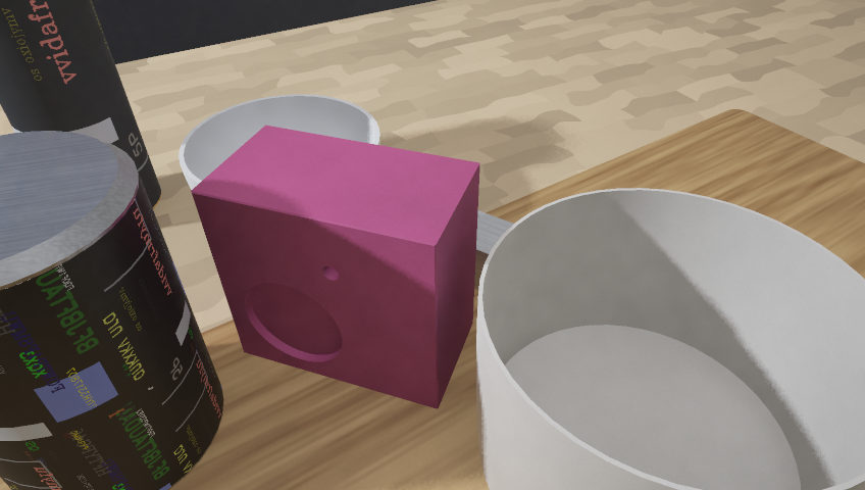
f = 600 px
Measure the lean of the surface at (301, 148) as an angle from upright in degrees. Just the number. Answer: 90
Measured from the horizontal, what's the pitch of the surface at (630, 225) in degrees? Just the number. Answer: 89
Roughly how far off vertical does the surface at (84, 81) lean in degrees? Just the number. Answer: 0
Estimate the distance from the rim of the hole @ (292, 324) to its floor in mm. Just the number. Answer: 4
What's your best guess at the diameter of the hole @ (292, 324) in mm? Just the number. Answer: 42
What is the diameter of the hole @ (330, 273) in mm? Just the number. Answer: 6
